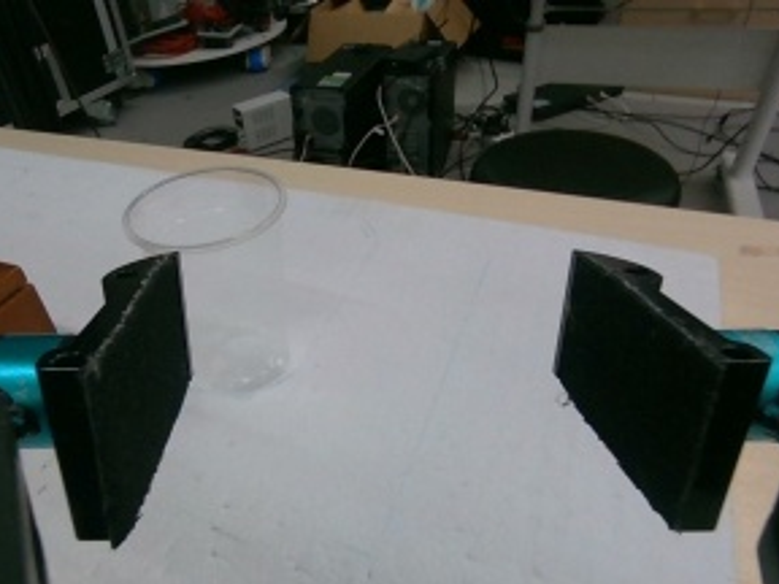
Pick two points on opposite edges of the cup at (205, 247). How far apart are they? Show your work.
True span ~ 10.7 cm
Opposite edges: (204, 168), (208, 387)
Span in pixels = sqrt((208 - 204)**2 + (387 - 168)**2) = 219 px
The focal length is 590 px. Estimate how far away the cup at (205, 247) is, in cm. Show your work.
Depth = focal length * true span / span in pixels = 590 * 10.7 / 219 = 28.8 cm
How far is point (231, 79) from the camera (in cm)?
270.9
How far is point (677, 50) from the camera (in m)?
1.50
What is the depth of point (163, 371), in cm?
9.8
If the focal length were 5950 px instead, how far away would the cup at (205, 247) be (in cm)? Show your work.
Depth = focal length * true span / span in pixels = 5950 * 10.7 / 219 = 290.7 cm
